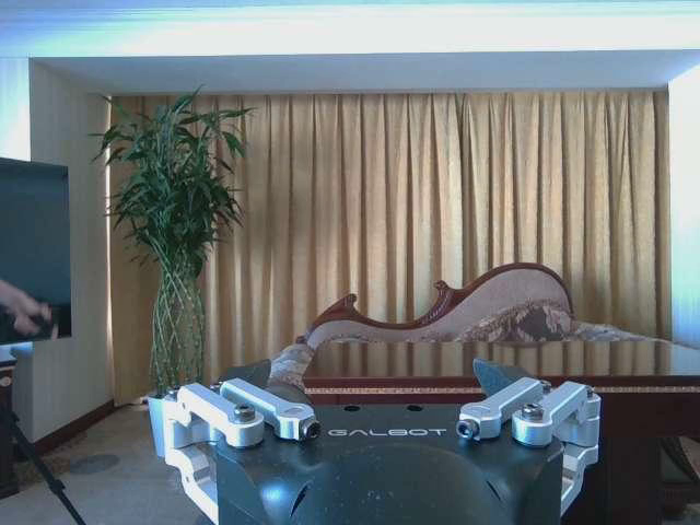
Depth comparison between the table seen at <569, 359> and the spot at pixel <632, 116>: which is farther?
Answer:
The spot at pixel <632, 116>.
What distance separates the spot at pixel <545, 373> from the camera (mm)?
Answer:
1063 mm.
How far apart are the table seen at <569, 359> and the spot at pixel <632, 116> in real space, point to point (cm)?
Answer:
289.4 cm.
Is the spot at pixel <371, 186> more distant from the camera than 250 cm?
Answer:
Yep.
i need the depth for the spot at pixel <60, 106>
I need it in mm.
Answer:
2678 mm.
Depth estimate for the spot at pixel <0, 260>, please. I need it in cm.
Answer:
211.5 cm.
